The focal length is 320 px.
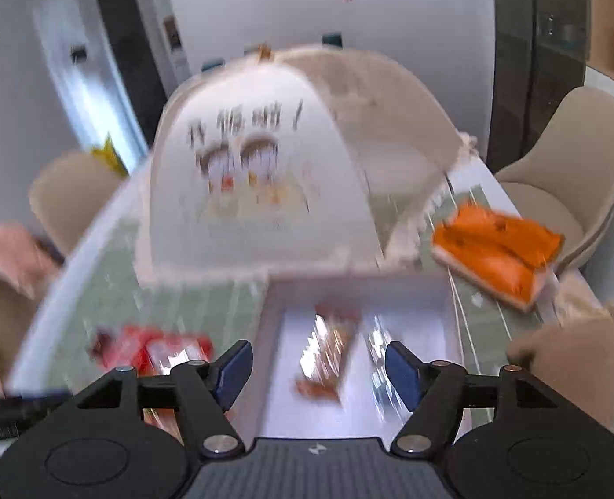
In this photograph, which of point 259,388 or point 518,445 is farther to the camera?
point 259,388

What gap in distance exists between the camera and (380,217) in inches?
17.91

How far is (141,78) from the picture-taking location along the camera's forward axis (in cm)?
301.7

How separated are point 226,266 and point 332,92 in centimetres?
30.8

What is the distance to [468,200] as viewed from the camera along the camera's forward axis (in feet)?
1.57

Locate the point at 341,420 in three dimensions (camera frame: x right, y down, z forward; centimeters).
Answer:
(3.3, 16.5, 28.5)

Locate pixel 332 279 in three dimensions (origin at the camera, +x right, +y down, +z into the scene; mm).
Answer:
(26, 31, 340)

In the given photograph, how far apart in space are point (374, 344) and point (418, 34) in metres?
1.84

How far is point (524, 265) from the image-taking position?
0.30 metres

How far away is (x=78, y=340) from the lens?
41.5 cm

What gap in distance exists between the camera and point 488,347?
307 mm

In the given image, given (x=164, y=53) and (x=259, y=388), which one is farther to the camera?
(x=164, y=53)

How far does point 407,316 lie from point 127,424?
33.9 cm

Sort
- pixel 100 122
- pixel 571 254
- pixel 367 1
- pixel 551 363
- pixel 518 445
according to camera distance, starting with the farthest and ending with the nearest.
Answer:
pixel 100 122 > pixel 367 1 > pixel 571 254 > pixel 551 363 > pixel 518 445

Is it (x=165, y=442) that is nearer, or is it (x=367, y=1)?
(x=165, y=442)

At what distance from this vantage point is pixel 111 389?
72mm

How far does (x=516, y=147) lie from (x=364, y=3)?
1.14m

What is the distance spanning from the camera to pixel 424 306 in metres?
0.34

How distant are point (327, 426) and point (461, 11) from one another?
2.05 metres

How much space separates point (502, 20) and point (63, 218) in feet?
7.29

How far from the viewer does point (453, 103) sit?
1748mm

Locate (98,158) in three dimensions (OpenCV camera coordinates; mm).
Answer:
(-811, -364, 1056)

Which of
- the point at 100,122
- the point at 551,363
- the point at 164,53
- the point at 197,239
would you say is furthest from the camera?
the point at 164,53
